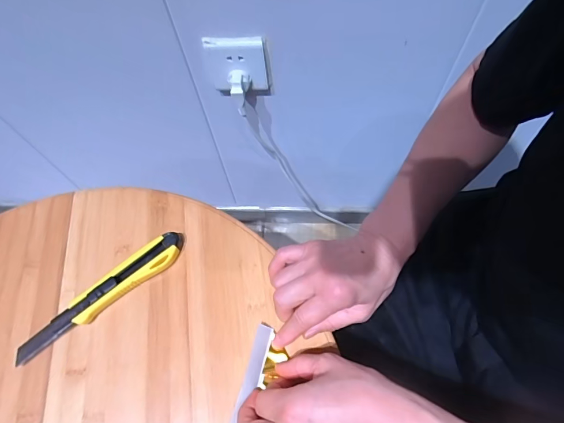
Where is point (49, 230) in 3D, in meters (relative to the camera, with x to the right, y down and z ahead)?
(-0.285, 0.023, 0.426)

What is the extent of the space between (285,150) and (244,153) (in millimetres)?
85

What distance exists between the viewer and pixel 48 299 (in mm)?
384

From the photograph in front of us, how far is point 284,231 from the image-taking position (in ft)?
3.191

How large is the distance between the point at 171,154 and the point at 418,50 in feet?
1.729

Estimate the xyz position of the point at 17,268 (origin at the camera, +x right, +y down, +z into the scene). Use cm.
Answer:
(-30.9, 6.7, 40.4)

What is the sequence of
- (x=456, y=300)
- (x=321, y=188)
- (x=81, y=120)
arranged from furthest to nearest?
(x=321, y=188), (x=81, y=120), (x=456, y=300)

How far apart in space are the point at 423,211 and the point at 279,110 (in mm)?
370

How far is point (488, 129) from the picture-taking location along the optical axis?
34.1cm

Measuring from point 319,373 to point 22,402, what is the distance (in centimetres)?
29.6

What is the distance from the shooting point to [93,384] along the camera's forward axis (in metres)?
0.346

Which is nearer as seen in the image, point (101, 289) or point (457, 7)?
point (101, 289)

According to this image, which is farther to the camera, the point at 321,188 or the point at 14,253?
the point at 321,188

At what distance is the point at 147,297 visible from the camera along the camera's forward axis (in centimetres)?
38.3

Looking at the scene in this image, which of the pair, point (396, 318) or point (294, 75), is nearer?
point (396, 318)

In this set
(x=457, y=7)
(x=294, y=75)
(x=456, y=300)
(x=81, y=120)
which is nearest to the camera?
(x=456, y=300)

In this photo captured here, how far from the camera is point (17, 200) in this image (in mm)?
957

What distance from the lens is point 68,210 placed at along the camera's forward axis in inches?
17.24

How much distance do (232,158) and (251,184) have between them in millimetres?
106

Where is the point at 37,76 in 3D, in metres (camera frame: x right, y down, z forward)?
(-0.428, -0.237, 0.606)

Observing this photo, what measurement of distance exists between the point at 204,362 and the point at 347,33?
1.500 ft

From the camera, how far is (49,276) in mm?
400

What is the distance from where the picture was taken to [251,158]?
0.731 m
